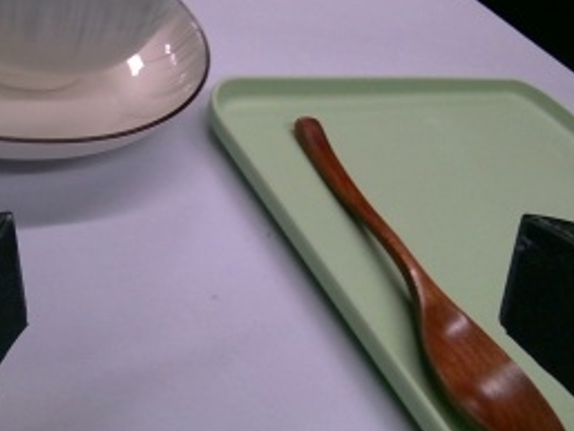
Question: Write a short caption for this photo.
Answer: Wooden spoon resting on a green tray

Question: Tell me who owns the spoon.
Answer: I can't tell who owns it from the photo.

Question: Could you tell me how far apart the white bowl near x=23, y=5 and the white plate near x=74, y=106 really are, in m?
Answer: 0.067

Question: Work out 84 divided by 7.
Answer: It's 12.

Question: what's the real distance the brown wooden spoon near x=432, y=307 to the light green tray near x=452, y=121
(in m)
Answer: 0.206

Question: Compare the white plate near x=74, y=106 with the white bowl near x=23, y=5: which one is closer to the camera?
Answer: white bowl

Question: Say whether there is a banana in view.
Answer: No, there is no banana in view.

